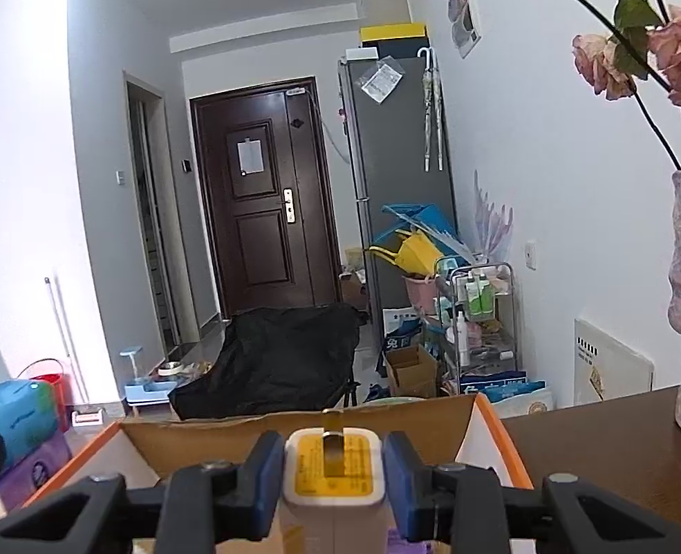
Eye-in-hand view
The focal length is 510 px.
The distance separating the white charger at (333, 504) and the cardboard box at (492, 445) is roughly 0.26 m.
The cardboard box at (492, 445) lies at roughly 0.33 m from the camera.
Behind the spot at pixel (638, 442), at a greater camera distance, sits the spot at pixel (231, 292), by 4.34 m.
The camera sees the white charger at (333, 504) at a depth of 0.11 m.
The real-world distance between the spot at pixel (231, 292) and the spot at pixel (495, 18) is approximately 3.64 m.
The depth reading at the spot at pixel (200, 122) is 4.52 m.
